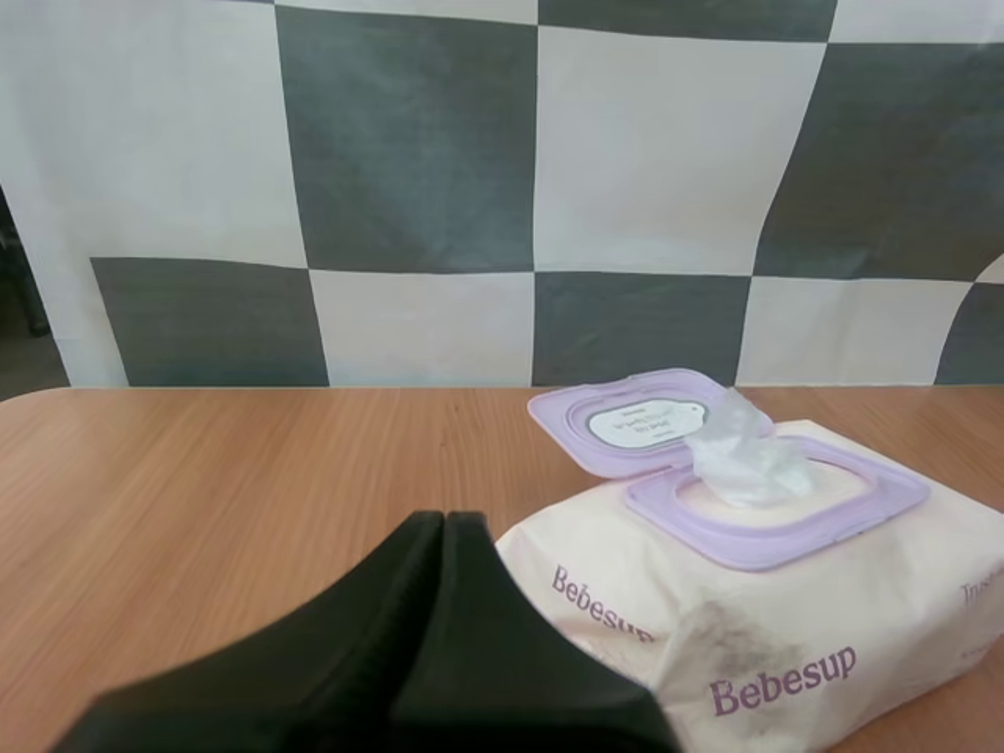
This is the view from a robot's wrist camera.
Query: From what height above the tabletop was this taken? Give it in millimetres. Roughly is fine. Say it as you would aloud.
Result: Two hundred twenty-nine millimetres.
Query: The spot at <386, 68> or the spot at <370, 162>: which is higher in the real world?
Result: The spot at <386, 68>.
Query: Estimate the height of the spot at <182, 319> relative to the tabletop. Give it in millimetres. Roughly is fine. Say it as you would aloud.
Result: Fifty-two millimetres.
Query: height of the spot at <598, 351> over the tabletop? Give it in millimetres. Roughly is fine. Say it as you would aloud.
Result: Twenty-eight millimetres.
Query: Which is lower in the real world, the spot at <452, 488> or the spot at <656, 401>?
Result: The spot at <452, 488>.
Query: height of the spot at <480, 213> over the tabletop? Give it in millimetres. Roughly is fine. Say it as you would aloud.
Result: One hundred twenty-seven millimetres.
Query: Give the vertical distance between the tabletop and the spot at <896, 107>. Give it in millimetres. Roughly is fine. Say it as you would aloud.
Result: One hundred ninety-six millimetres.
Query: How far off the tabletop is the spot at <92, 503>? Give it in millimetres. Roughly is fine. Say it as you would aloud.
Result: Zero millimetres.
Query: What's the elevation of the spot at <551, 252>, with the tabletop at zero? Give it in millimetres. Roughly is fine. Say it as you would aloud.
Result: One hundred millimetres.
